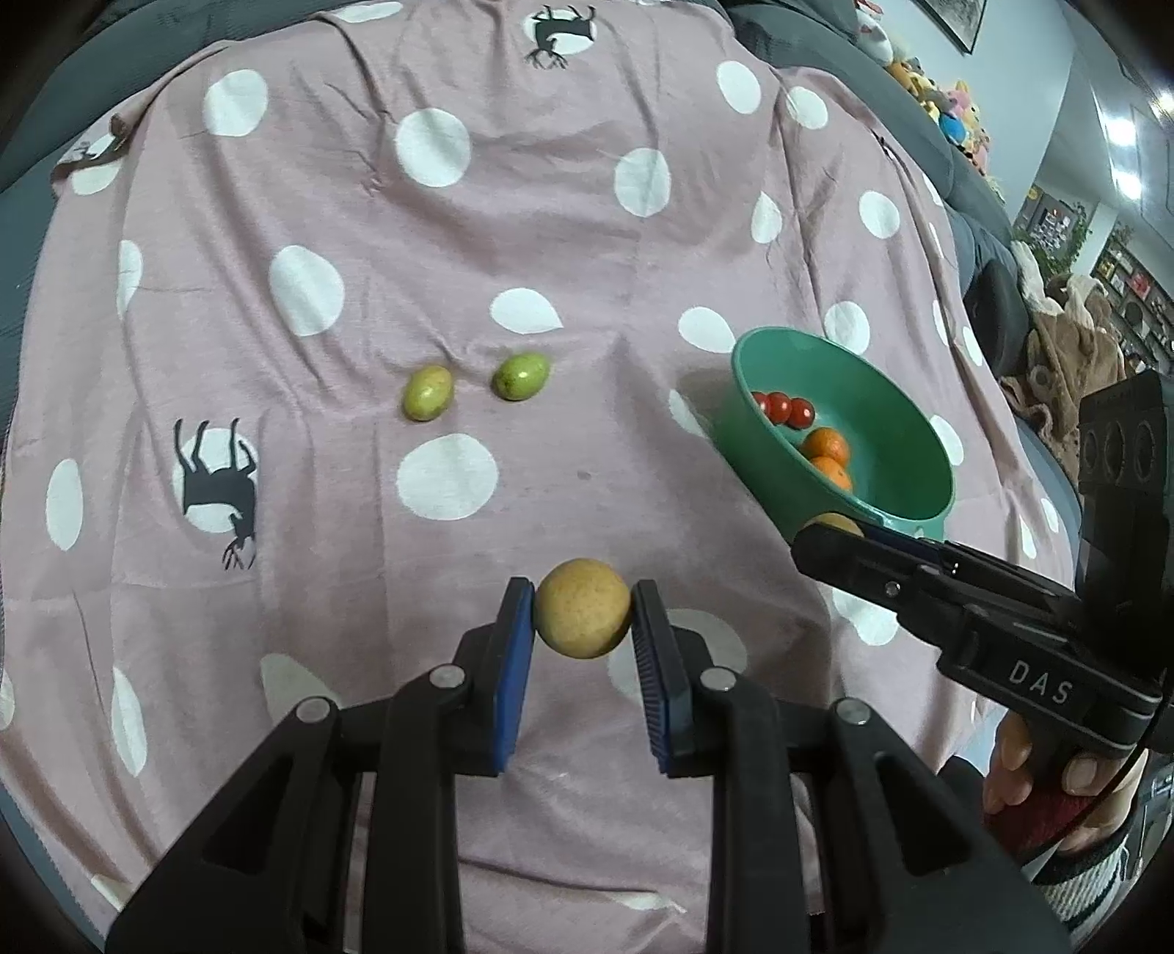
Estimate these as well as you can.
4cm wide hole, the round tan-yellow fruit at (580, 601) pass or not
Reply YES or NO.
YES
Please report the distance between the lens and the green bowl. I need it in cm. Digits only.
32.5
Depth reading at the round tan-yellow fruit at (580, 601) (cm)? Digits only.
10.5
